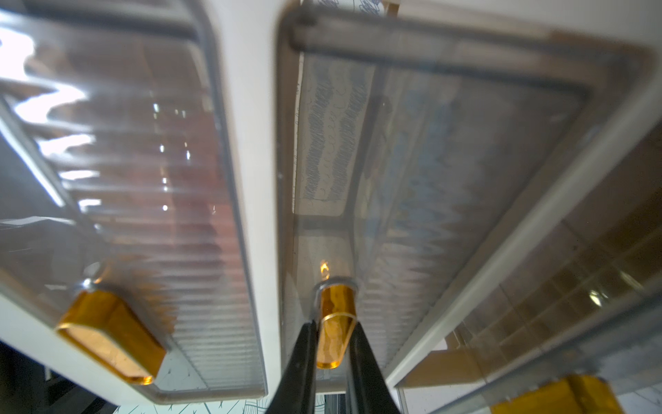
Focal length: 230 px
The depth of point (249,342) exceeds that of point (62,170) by 7.7 cm.
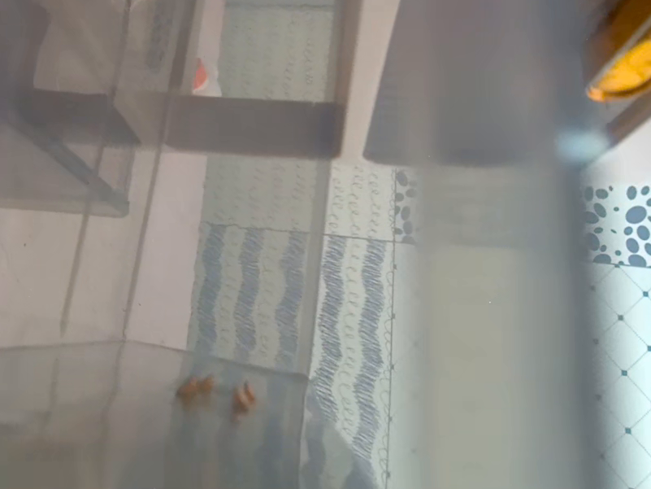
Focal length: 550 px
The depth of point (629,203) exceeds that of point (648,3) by 66.2 cm.
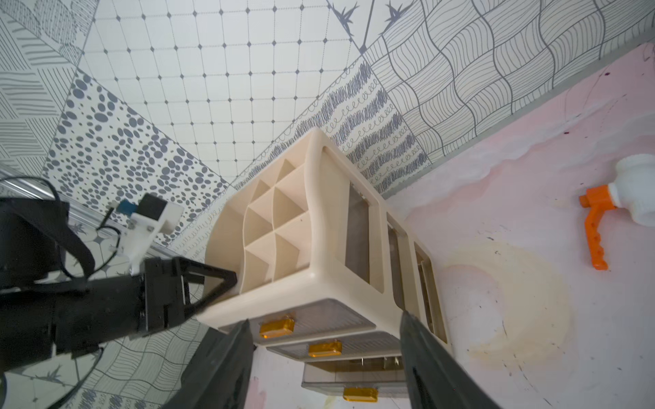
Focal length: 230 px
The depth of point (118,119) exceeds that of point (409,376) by 40.2 cm.
